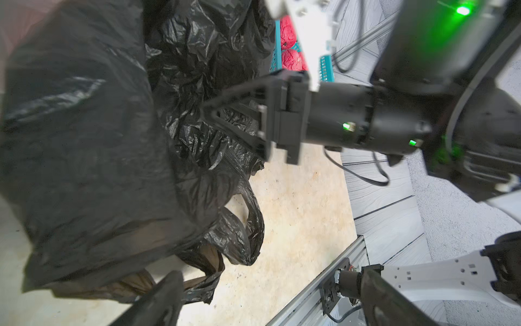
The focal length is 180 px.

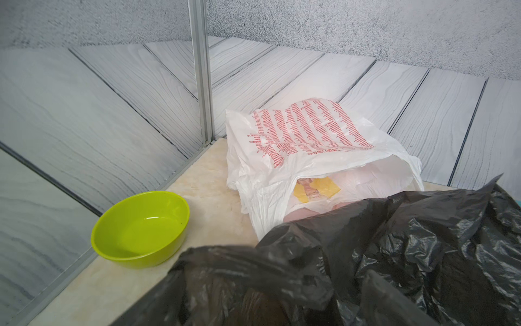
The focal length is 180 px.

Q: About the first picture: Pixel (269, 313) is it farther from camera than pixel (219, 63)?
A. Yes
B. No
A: A
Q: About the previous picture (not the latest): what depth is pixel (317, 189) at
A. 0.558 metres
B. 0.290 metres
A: A
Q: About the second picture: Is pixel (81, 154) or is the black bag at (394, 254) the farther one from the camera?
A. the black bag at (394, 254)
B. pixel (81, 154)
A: B
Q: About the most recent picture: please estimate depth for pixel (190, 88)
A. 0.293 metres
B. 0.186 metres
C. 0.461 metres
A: C
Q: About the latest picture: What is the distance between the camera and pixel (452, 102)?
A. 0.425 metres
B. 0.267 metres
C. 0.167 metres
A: A
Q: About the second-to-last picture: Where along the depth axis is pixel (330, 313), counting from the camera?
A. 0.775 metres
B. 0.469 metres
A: B
